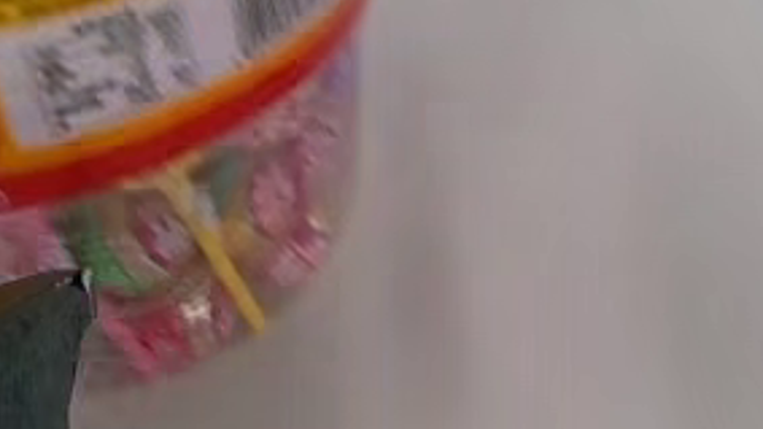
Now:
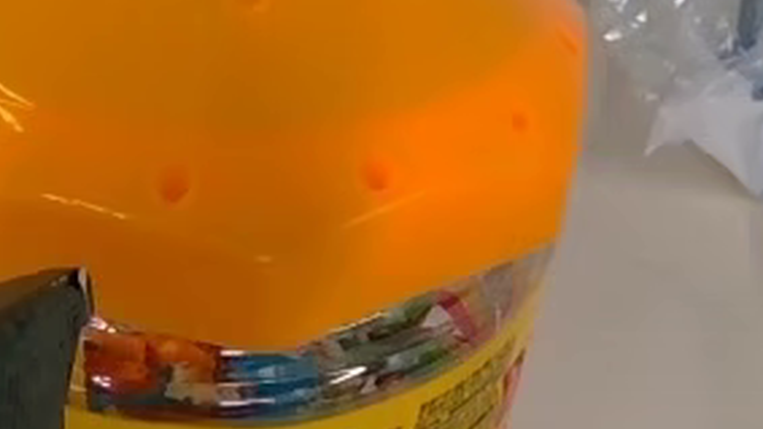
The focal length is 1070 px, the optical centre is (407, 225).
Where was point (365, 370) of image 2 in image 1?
out of view
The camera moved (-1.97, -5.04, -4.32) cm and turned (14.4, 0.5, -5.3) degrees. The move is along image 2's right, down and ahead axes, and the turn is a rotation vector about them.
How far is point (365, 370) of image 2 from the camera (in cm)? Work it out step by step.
In image 1: out of view, so can't triangulate
Depth by eye ≈ 15.7 cm
